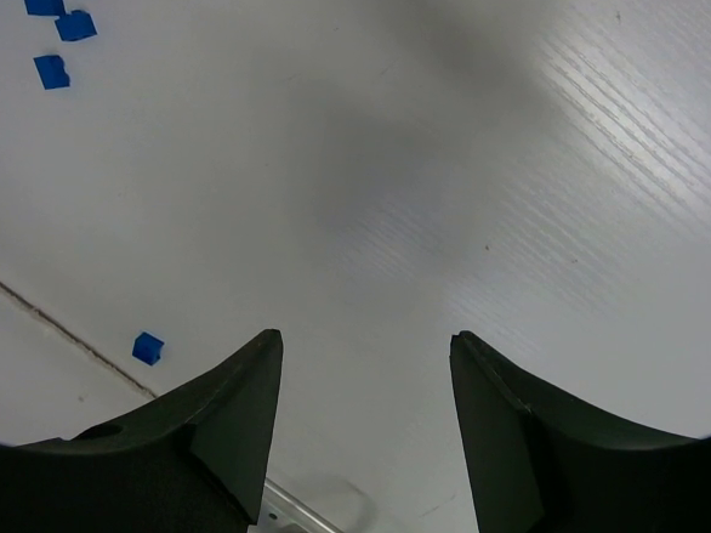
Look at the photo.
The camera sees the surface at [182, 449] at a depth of 72mm.
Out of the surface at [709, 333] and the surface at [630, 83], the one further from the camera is the surface at [709, 333].
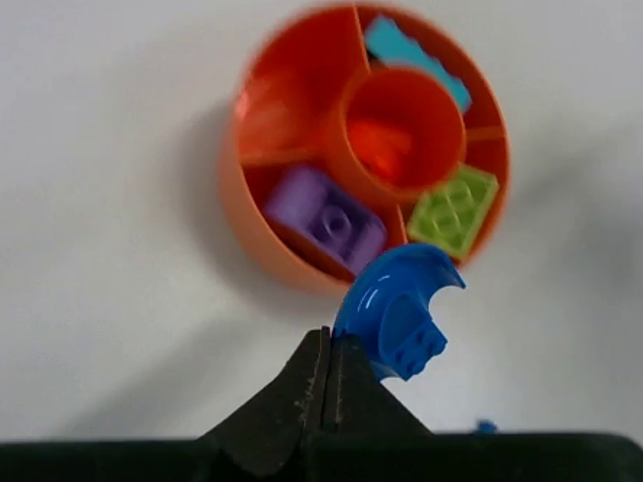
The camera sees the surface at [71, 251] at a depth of 319mm.
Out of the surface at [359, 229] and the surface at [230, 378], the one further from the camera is the surface at [230, 378].
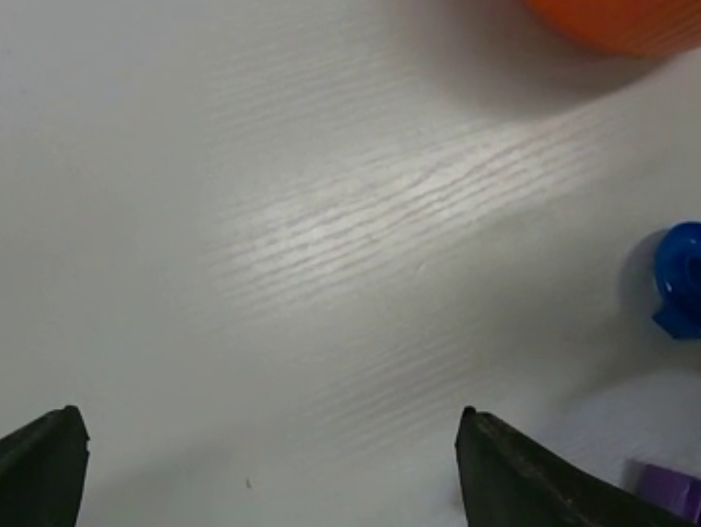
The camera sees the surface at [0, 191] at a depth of 285mm.
